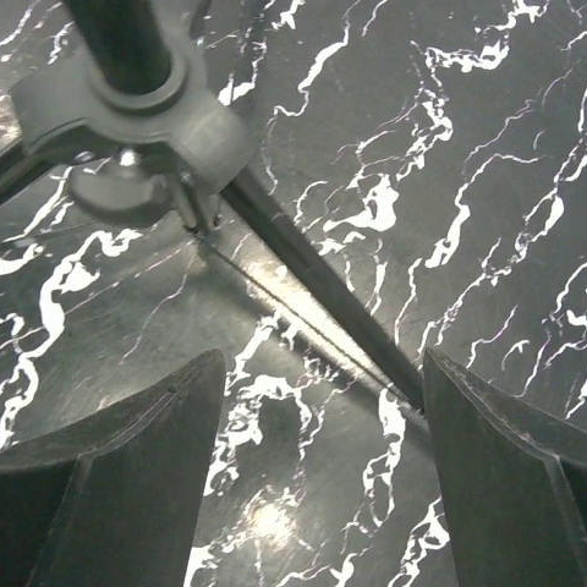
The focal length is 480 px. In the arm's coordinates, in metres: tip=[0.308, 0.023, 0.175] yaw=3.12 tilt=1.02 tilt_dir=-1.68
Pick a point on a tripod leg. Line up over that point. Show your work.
Tripod leg: at (246, 195)
Going straight down, the gripper lands at: (288, 365)
Error right in the picture ~ -0.025 m
Error up in the picture ~ 0.053 m
Picture right, in the arm's axes = (cos(yaw), sin(yaw)) = (cos(3.12), sin(3.12)) = (-1.000, 0.022)
Picture up, in the arm's axes = (-sin(yaw), cos(yaw)) = (-0.022, -1.000)
Move = error right * picture right + error up * picture up = -0.025 * (-1.000, 0.022) + 0.053 * (-0.022, -1.000) = (0.024, -0.054) m
New position = tip + move = (0.308, 0.023) + (0.024, -0.054) = (0.332, -0.031) m
Length of the move = sqrt(0.024**2 + (-0.054)**2) = 0.059 m
Lined up before moving (within 0.02 m)? 0.059 >= 0.02, so no
